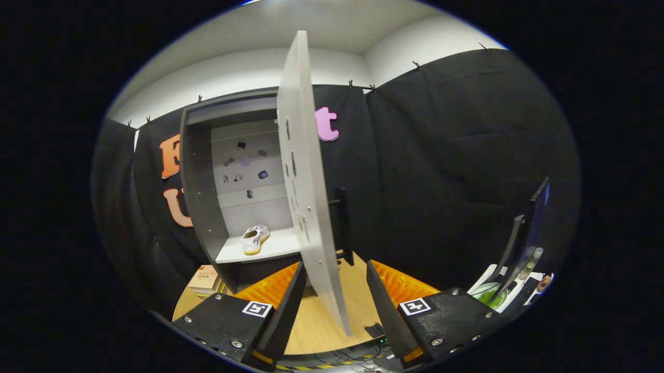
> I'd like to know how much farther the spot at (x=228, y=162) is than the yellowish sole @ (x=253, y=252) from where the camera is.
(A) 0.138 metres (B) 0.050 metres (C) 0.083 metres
A
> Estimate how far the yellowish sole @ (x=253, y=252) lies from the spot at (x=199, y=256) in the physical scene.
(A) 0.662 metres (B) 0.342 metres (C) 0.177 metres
A
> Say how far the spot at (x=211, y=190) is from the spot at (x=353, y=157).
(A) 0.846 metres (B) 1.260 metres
A
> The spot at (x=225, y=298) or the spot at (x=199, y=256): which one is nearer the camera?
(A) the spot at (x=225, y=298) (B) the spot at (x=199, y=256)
A
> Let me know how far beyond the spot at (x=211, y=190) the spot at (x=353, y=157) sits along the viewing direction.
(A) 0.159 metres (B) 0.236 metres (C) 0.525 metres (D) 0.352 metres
C
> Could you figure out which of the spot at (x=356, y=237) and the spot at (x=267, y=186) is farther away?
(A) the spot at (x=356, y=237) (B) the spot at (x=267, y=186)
A
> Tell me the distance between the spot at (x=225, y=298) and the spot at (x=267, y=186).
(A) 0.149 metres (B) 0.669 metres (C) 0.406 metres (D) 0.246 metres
B
